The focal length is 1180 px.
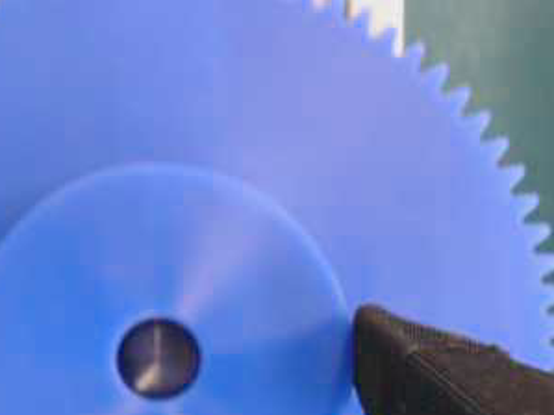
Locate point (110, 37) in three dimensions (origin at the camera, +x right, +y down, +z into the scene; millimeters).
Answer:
(-26, -26, 182)

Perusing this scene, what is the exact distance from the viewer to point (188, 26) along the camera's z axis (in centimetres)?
18.4

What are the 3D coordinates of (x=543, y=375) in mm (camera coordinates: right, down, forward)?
(29, 18, 131)

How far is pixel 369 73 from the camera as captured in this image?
0.610 ft

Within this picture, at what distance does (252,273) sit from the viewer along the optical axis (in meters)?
0.17

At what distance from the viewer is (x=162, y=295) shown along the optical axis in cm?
16.9

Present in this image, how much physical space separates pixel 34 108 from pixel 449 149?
64mm

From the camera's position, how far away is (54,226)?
6.67 inches

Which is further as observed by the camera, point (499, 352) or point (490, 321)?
point (490, 321)

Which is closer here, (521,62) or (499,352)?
(499,352)

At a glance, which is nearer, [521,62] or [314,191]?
[314,191]

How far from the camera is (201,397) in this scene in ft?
0.55

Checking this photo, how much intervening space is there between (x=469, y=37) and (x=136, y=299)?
12.1 cm

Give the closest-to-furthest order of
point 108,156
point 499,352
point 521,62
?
point 499,352 < point 108,156 < point 521,62

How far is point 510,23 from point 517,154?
29 millimetres

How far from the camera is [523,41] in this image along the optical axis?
261 mm

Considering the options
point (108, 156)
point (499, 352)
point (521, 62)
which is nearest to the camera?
point (499, 352)

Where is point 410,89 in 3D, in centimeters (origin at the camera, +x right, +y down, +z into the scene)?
(2.0, -1.8, 18.6)

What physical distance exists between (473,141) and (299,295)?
0.125ft

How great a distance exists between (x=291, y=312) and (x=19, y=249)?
0.04m

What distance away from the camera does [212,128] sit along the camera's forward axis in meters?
0.18

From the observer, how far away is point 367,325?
151 millimetres
